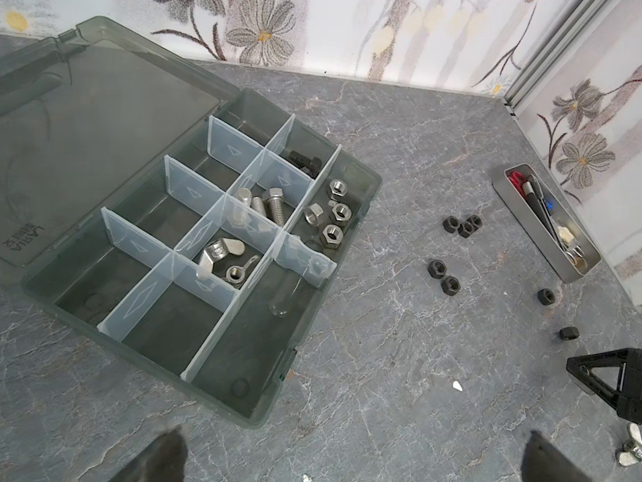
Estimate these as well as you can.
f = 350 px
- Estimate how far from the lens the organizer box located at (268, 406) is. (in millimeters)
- 277 millimeters.
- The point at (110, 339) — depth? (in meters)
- 0.267 meters.
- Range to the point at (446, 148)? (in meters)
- 0.597 meters.
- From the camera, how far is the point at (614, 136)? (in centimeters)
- 63.5 centimeters.
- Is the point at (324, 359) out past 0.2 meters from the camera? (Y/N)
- Y.
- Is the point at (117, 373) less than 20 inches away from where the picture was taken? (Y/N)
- Y.
